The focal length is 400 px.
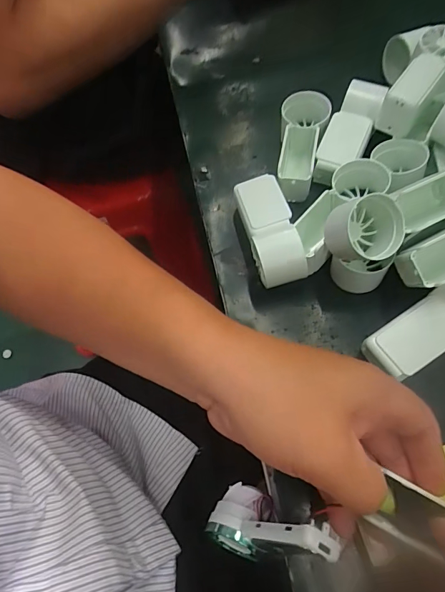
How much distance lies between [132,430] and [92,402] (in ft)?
0.161

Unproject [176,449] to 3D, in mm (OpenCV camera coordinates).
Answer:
(-45, 149, 384)

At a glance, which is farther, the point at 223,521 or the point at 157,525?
the point at 157,525

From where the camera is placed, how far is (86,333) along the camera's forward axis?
23.3 centimetres

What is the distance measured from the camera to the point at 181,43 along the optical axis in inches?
17.47

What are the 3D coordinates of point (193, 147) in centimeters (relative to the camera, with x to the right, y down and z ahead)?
(-2.8, -14.1, 39.0)

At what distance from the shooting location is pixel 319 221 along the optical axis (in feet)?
1.016

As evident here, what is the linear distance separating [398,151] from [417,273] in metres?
0.129

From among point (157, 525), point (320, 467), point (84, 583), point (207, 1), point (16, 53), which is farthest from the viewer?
point (207, 1)

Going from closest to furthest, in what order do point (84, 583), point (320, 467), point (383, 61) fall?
1. point (320, 467)
2. point (84, 583)
3. point (383, 61)

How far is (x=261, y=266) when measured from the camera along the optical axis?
0.281 metres

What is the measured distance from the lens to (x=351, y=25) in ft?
1.590

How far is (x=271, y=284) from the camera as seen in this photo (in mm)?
289

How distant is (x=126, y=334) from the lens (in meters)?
0.213

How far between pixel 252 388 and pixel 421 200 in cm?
20.5

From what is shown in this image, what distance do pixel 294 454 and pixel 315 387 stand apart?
30 mm

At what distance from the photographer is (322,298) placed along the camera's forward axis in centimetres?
30.6

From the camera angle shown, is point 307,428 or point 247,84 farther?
point 247,84

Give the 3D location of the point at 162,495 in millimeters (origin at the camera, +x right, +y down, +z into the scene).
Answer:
(-55, 182, 359)

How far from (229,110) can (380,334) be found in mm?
255

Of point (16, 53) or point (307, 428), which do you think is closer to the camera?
point (307, 428)

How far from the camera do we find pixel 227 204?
1.113ft

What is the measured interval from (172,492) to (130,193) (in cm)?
50.7
